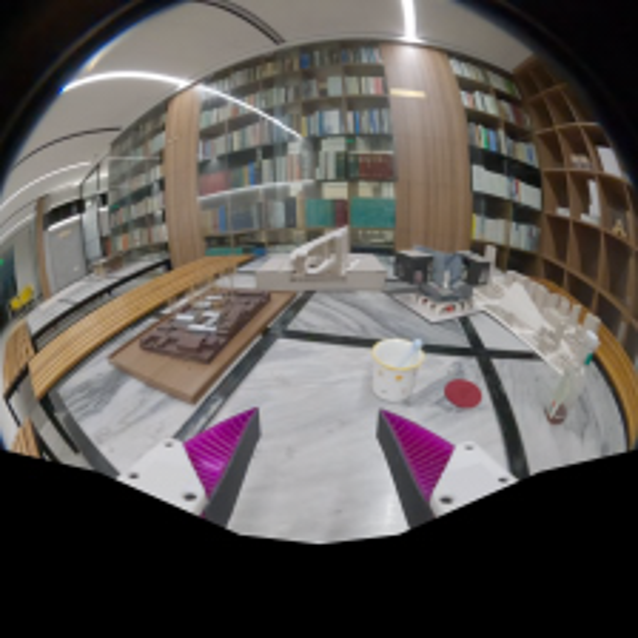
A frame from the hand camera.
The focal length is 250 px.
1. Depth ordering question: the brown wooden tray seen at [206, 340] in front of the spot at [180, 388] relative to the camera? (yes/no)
no
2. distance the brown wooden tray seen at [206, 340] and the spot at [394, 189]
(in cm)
approx 213.9 centimetres
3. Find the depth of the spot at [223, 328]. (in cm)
The spot at [223, 328] sits about 65.1 centimetres away.
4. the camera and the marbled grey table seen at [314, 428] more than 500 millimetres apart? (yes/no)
no
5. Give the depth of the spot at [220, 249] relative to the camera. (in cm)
277.4 centimetres or so.
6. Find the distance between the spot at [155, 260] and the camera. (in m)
Estimated at 2.204 metres.
